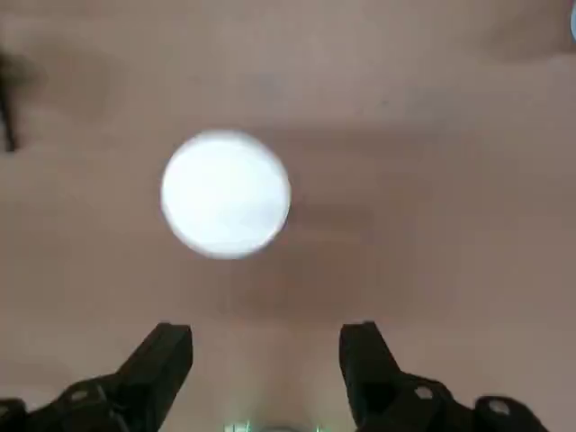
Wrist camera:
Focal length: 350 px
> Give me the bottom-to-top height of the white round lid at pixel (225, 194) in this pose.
I'd say 5.8 centimetres.
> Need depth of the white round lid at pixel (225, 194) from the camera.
The camera is 44.1 centimetres from the white round lid at pixel (225, 194).
